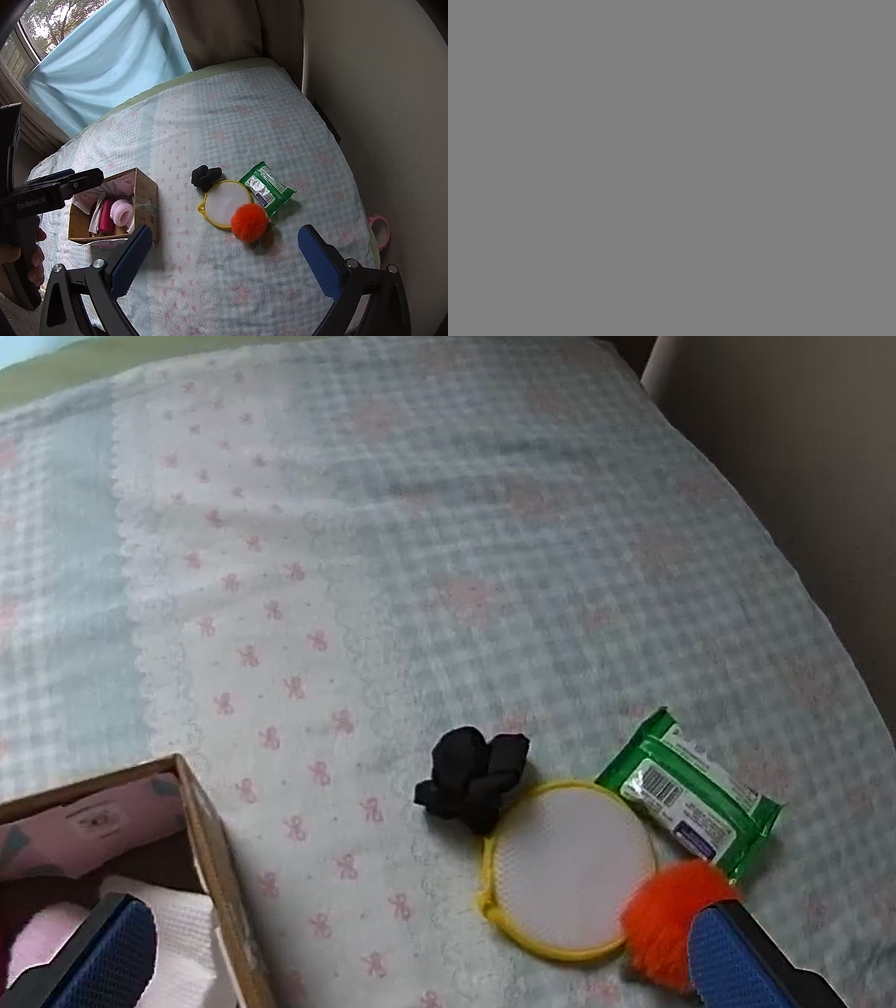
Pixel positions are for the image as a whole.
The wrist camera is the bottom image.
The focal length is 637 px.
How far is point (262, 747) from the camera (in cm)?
39.5
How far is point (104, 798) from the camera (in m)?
0.290
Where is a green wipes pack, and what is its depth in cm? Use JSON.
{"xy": [693, 797], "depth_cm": 37.2}
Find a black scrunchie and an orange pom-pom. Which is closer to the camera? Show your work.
Black scrunchie: at (472, 776), depth ≈ 35.8 cm
Orange pom-pom: at (667, 921), depth ≈ 31.5 cm
Depths: 31.5 < 35.8
Answer: orange pom-pom
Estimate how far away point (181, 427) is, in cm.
49.4
